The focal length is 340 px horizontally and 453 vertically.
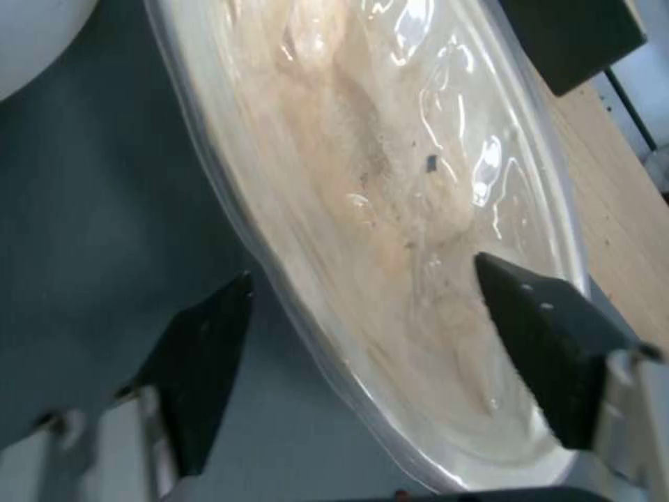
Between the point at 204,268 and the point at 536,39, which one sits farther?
the point at 536,39

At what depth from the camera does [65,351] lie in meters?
0.116

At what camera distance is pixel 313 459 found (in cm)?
15.5

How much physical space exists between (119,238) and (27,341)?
38mm

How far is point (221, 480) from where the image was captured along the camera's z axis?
134 mm

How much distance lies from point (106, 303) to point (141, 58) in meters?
0.083

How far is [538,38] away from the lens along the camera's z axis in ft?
1.080

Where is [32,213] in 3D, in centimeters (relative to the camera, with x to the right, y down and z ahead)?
(-10.8, -1.2, 11.9)

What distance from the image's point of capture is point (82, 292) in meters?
0.122

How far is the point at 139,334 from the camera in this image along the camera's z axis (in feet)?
0.423

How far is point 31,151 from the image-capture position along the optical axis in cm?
12.2

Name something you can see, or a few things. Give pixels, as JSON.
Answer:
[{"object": "beige shallow bowl", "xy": [390, 210]}]

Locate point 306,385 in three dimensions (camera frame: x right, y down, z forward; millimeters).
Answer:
(-13, 46, 160)

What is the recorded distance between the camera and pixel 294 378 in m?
0.158

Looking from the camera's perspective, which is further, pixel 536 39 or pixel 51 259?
pixel 536 39

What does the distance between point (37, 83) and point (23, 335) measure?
0.072m

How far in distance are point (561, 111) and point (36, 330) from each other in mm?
490
